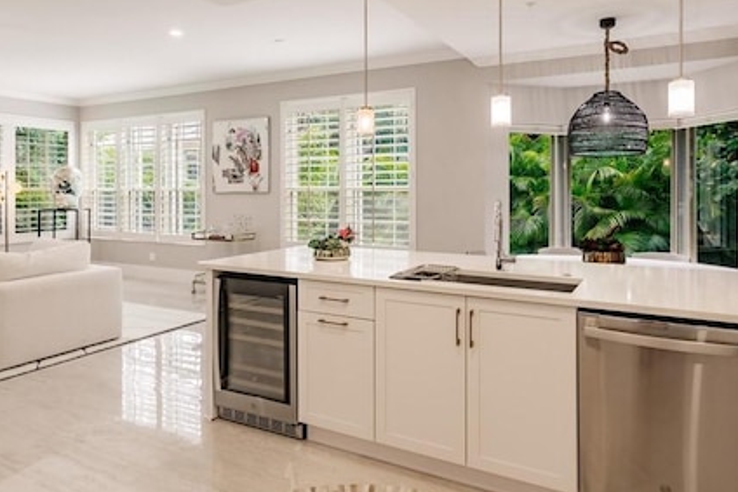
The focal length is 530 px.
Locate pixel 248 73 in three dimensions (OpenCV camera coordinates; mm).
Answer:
(-1562, -2243, 6774)

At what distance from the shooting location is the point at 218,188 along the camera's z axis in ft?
24.3

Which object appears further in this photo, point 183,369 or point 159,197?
point 159,197

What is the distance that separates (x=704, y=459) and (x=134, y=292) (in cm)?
664

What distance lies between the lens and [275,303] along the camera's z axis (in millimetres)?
3014

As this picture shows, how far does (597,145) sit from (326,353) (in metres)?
2.43

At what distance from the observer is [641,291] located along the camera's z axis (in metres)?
2.31

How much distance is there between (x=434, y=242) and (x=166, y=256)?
4325 mm

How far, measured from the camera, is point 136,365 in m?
4.28

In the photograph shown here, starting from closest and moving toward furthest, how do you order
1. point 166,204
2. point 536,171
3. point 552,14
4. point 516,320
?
point 516,320 < point 552,14 < point 536,171 < point 166,204

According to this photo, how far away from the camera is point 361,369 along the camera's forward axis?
2762mm

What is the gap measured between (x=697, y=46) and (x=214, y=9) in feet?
13.3

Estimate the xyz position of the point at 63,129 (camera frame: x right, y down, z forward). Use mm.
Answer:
(-4934, -1909, 8647)

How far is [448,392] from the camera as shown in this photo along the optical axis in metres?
2.53

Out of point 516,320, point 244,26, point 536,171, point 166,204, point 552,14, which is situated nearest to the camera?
point 516,320

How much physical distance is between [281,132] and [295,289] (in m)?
4.26

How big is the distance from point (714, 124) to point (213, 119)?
6.04m

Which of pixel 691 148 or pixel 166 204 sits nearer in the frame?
pixel 691 148

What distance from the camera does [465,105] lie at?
17.7 ft

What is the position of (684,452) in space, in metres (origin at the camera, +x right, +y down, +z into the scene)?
(1.20, 0.78, 2.06)

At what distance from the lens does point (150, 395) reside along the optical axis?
3.70 metres

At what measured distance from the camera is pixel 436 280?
2668 millimetres

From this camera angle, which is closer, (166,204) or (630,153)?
(630,153)
